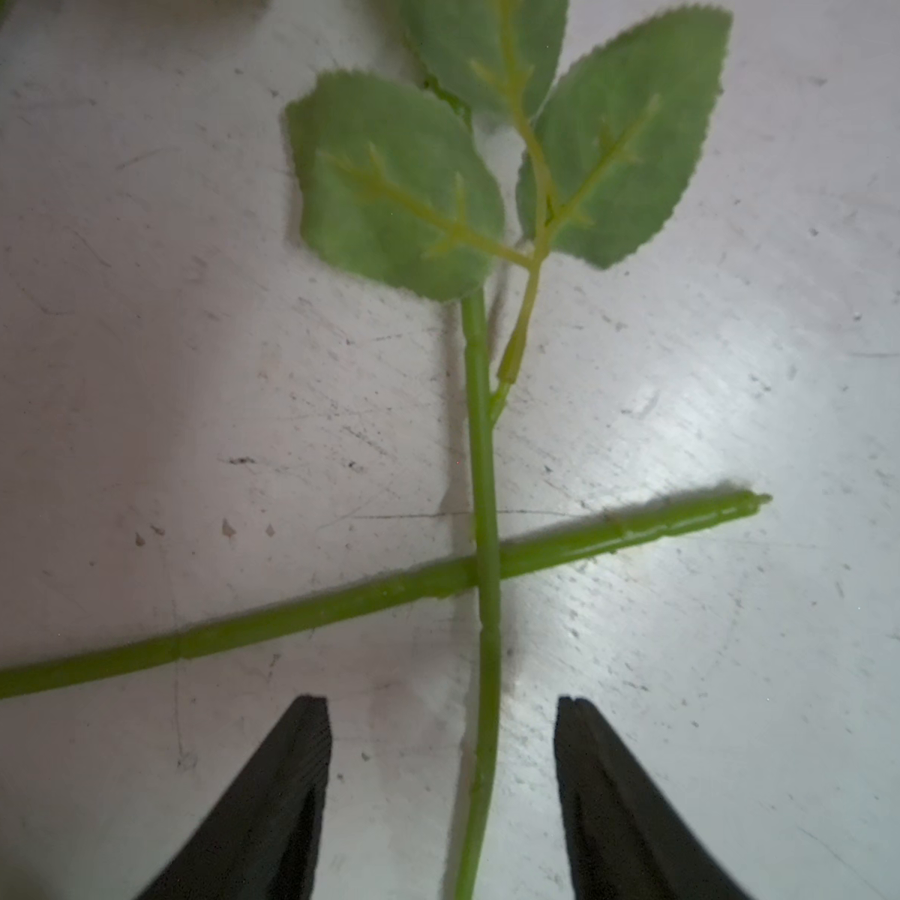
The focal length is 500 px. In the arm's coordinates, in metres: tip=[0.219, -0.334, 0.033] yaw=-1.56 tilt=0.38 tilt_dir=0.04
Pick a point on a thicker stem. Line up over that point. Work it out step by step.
Thicker stem: pixel (183, 643)
Going straight down, the gripper lands at: (439, 666)
Gap right in the picture ~ -0.058 m
Gap up in the picture ~ 0.007 m
Picture right, in the arm's axes = (cos(yaw), sin(yaw)) = (cos(-1.56), sin(-1.56)) = (0.011, -1.000)
Picture up, in the arm's axes = (-sin(yaw), cos(yaw)) = (1.000, 0.011)
Move = gap right * picture right + gap up * picture up = -0.058 * (0.011, -1.000) + 0.007 * (1.000, 0.011) = (0.006, 0.058) m
New position = tip + move = (0.219, -0.334) + (0.006, 0.058) = (0.225, -0.276) m
Length of the move = sqrt(0.006**2 + 0.058**2) = 0.058 m
Lined up to begin with (within 0.02 m)? 0.058 >= 0.02, so no
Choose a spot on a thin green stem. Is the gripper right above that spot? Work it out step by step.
Thin green stem: pixel (481, 468)
Going straight down, the gripper lands at: (439, 666)
Gap right in the picture ~ 0.009 m
Gap up in the picture ~ 0.044 m
Picture right, in the arm's axes = (cos(yaw), sin(yaw)) = (cos(-1.56), sin(-1.56)) = (0.011, -1.000)
Picture up, in the arm's axes = (-sin(yaw), cos(yaw)) = (1.000, 0.011)
Move = gap right * picture right + gap up * picture up = 0.009 * (0.011, -1.000) + 0.044 * (1.000, 0.011) = (0.044, -0.009) m
New position = tip + move = (0.219, -0.334) + (0.044, -0.009) = (0.263, -0.343) m
Length of the move = sqrt(0.044**2 + (-0.009)**2) = 0.045 m
Lined up (within 0.02 m)? 0.045 >= 0.02, so no
